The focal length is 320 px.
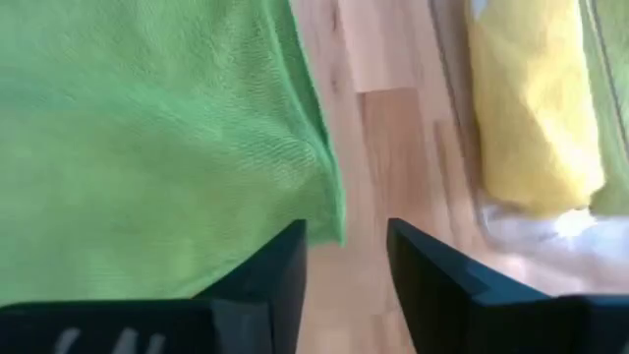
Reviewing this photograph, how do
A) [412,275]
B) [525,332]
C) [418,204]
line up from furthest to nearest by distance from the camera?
[418,204] → [412,275] → [525,332]

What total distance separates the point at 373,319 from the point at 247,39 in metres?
0.156

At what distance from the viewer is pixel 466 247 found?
7.17 inches

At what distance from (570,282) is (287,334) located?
8.27 inches

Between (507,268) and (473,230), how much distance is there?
33 millimetres

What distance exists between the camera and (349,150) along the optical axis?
0.168 meters

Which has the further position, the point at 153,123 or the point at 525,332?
the point at 153,123

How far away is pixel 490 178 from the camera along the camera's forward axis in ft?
0.601

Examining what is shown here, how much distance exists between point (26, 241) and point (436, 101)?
0.682ft

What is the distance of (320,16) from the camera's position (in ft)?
0.550

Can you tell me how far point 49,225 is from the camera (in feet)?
0.435

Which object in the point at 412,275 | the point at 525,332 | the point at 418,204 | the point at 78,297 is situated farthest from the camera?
the point at 418,204

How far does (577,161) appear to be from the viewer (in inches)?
6.33

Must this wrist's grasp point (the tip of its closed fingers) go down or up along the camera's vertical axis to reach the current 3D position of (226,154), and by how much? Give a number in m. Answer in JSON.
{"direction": "up", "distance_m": 0.030}

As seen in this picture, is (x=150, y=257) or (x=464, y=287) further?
(x=150, y=257)

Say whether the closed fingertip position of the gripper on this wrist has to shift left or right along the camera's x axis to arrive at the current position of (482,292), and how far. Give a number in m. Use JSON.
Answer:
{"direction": "right", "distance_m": 0.020}

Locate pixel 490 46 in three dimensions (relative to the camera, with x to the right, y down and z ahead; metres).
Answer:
(0.091, -0.069, 0.166)

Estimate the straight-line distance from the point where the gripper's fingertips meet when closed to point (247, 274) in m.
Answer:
0.049

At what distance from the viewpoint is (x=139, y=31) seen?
0.476 ft

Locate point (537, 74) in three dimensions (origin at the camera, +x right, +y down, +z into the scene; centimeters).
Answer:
(11.0, -5.2, 15.8)

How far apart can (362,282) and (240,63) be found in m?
0.127

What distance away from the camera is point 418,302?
8.0 cm

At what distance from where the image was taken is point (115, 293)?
137 mm

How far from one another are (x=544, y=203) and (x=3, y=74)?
266mm

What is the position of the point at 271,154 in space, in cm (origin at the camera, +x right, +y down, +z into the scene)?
(-2.3, -1.1, 15.7)

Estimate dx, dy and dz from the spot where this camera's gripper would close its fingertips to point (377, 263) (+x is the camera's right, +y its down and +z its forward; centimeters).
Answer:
(2.1, 2.6, 5.9)
